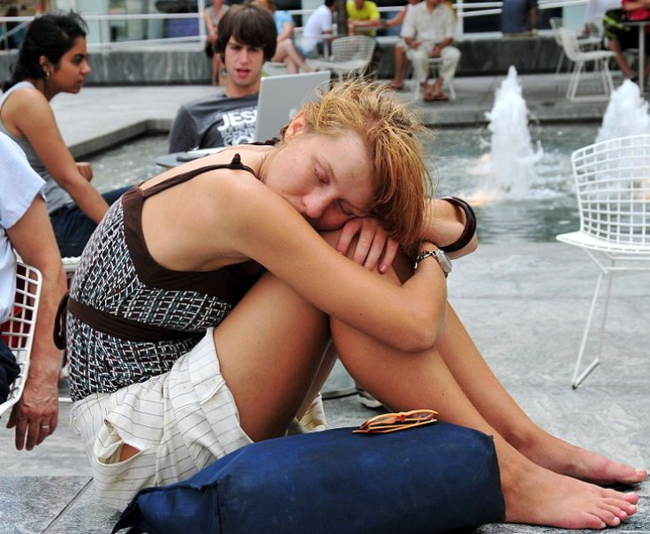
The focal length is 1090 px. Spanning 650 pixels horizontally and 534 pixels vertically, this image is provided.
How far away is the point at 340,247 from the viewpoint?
240 centimetres

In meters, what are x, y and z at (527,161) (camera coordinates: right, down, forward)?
(1.85, -0.96, 9.94)

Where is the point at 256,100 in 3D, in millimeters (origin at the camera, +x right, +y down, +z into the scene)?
(-317, -771, 5035)

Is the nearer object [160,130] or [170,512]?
[170,512]

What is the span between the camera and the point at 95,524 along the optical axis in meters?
2.56

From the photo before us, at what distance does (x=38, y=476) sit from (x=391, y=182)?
4.67ft

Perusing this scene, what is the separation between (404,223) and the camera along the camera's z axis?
2432 mm

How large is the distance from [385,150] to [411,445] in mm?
622

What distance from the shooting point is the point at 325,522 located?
6.94 feet

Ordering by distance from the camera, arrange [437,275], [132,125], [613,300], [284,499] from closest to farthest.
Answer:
[284,499] < [437,275] < [613,300] < [132,125]

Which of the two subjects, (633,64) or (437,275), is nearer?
(437,275)

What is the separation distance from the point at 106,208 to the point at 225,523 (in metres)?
2.51

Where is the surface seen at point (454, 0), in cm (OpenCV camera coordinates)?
(215, -443, 1811)

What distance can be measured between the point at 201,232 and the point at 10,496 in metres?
0.95

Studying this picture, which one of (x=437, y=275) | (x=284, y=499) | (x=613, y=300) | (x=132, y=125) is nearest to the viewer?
(x=284, y=499)

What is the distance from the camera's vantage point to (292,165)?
7.82ft

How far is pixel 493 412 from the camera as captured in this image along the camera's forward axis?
262 centimetres

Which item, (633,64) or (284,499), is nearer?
(284,499)

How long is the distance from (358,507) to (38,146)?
2.67m

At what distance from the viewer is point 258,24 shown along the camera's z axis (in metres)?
5.02

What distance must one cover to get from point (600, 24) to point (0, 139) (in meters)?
13.4

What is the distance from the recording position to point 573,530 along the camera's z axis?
2.36 m

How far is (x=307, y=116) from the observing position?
245 centimetres
